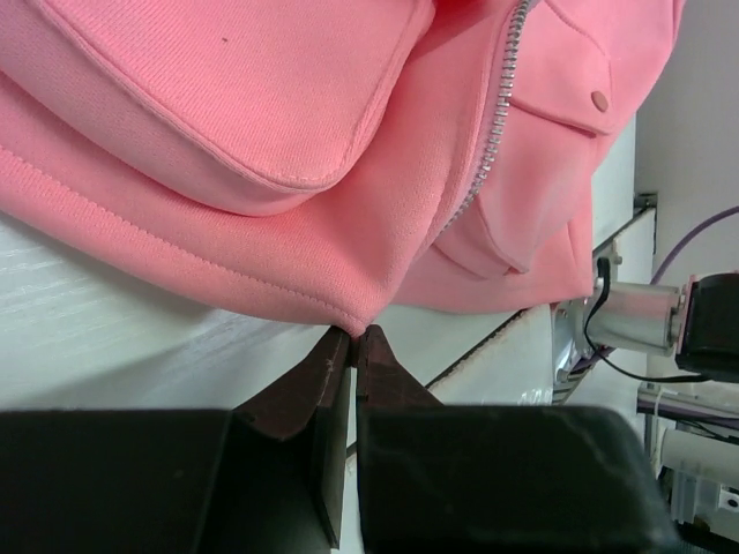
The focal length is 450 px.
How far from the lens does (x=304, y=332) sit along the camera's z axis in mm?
183

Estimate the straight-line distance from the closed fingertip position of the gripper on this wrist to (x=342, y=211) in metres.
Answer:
0.040

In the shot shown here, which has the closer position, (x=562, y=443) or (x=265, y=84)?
(x=562, y=443)

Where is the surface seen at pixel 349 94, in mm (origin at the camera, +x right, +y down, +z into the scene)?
(-8, -59, 138)

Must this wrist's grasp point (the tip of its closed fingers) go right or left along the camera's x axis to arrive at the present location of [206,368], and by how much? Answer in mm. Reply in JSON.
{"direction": "left", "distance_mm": 51}

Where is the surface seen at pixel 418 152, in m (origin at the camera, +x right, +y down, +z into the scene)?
(0.014, -0.040, 0.139)

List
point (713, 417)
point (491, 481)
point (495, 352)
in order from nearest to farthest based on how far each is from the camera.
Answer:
point (491, 481) → point (495, 352) → point (713, 417)

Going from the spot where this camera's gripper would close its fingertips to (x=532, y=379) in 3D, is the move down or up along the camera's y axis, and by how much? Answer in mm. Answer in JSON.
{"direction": "down", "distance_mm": 62}

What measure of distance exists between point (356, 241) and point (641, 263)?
64.9cm

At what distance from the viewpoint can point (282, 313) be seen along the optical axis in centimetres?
13.5

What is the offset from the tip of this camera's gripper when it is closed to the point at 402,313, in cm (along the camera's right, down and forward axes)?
(2.0, -0.1, 8.2)

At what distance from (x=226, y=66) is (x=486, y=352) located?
0.804ft

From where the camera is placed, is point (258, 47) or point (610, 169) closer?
point (258, 47)

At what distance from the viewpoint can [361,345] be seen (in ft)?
0.416

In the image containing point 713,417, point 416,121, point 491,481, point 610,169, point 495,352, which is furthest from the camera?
point 713,417

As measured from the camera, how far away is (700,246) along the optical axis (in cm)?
67.0

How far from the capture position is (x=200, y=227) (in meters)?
0.122

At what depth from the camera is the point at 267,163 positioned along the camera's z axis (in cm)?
11.7

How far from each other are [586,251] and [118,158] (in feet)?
1.060

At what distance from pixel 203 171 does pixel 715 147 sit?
28.75 inches

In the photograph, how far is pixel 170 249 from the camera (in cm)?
12.1

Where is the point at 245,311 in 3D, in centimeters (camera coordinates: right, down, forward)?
(-3.8, 0.8, 13.5)

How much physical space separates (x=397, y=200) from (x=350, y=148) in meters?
0.021

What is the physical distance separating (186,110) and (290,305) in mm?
59

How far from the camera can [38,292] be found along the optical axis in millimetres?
114

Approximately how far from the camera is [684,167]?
642 millimetres

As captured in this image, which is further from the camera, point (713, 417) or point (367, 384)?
point (713, 417)
